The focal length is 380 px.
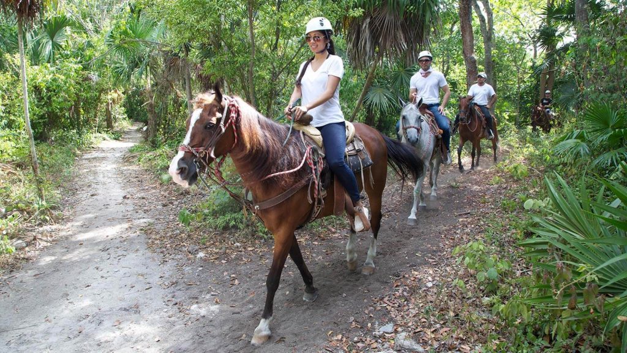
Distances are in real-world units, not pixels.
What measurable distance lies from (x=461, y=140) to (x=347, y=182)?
741cm

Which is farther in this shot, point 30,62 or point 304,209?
point 30,62

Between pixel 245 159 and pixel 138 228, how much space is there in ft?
17.3

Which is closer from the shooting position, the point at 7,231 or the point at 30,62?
the point at 7,231

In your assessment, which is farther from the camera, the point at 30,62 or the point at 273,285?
the point at 30,62

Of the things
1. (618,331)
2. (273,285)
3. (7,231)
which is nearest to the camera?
(618,331)

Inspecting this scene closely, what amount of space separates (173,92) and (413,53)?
37.5 feet

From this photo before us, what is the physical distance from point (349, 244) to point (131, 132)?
2726 centimetres

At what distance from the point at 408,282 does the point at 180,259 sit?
3718 millimetres

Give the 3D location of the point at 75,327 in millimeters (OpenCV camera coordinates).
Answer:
(-2757, 1745, 4340)

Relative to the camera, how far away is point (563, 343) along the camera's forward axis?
2.75 metres

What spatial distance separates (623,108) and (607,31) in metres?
1.29

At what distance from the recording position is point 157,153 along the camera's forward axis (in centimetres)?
1490

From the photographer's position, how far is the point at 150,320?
4.41 m

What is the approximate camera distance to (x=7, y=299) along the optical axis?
5.08 m

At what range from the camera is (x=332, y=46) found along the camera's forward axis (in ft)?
14.1

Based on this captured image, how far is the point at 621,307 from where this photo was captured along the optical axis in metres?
2.32

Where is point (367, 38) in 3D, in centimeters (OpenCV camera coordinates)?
(123, -318, 864)

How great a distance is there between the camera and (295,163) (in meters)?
3.80

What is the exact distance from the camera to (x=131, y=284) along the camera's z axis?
541 cm

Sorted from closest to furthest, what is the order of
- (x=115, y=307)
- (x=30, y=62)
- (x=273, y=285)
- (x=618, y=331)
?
(x=618, y=331), (x=273, y=285), (x=115, y=307), (x=30, y=62)

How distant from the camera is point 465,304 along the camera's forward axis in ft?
12.0

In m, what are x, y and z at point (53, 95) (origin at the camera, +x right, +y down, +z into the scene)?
(-10.84, -3.36, 15.66)
